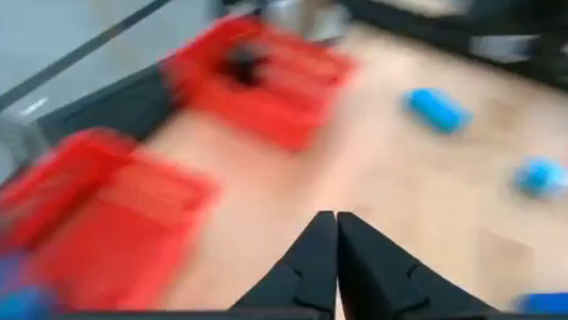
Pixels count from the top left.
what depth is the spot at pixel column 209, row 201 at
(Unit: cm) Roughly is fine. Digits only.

26

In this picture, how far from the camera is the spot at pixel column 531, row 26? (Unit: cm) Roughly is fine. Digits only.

24

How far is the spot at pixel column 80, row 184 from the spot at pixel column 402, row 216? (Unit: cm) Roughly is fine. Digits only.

26

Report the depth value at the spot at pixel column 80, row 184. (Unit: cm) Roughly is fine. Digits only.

29

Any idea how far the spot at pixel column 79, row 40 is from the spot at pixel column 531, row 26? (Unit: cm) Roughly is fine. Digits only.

202

